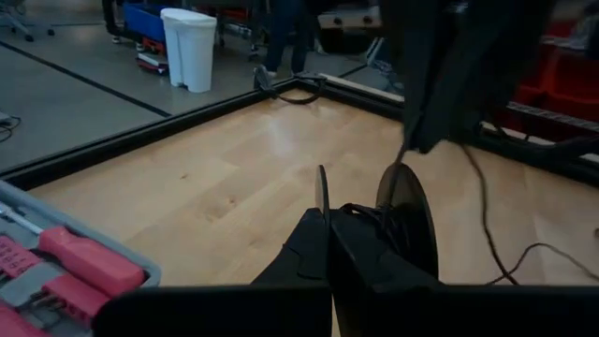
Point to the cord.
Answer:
(489, 234)

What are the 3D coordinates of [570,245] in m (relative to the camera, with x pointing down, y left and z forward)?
(0.089, -0.321, 0.358)

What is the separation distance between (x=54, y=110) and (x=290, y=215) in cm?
240.1

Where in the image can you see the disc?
(322,191)

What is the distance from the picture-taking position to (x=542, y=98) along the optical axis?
1510mm

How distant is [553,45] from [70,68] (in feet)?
11.693

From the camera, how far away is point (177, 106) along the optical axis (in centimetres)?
237.0

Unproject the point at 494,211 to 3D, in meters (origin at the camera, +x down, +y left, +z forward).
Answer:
(0.053, -0.254, 0.395)

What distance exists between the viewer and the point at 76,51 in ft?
10.262

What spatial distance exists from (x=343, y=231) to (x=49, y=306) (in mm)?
212

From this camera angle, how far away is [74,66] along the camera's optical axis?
2743mm

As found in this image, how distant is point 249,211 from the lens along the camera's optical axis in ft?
1.065

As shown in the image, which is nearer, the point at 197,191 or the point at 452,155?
the point at 197,191

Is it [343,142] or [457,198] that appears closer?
[457,198]

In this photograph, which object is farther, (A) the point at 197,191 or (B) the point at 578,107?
(B) the point at 578,107

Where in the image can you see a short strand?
(400,158)

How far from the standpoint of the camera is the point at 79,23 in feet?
12.924

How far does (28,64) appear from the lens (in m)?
2.641

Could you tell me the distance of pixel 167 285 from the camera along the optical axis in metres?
0.236

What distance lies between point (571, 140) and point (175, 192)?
623 mm
